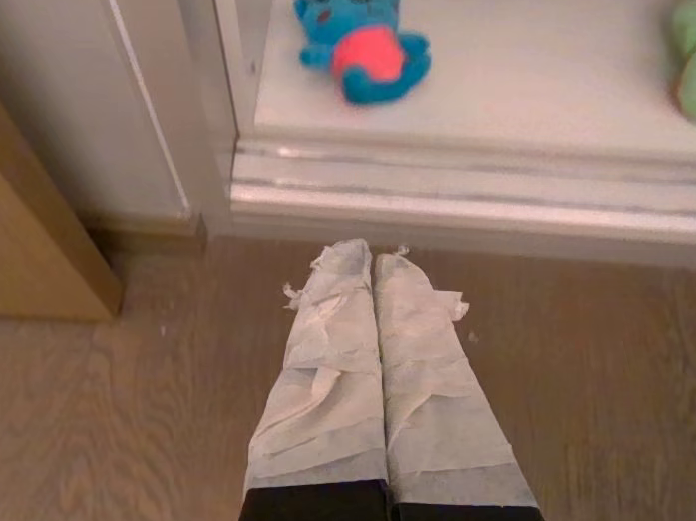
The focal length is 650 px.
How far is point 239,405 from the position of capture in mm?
680

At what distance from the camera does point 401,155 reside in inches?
29.51

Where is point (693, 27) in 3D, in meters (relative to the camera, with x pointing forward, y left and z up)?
(0.758, -0.380, 0.257)

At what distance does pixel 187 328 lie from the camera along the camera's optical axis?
71.6cm

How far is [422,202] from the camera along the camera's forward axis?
2.390 feet

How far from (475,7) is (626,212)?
317mm

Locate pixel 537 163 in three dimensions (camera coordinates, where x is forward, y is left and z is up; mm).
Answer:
(753, -210, 108)

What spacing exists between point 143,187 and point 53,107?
0.429ft

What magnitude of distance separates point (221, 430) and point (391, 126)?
38.7 centimetres

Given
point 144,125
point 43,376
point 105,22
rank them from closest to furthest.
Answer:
point 105,22 < point 144,125 < point 43,376

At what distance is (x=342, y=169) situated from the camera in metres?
0.739

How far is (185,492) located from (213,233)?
0.294 meters

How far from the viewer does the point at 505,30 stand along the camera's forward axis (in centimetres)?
82.3

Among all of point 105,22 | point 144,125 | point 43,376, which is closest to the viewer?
point 105,22

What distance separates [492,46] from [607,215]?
24.8cm

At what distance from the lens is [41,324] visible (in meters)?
0.707

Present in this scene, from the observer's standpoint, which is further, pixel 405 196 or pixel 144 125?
pixel 405 196

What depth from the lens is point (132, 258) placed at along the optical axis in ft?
2.456

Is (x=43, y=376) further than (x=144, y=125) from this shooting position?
Yes

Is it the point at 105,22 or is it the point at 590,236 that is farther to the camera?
the point at 590,236

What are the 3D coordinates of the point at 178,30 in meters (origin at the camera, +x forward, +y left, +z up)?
(0.486, 0.127, 0.171)

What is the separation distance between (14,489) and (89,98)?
0.401 m

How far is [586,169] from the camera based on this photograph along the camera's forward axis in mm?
754
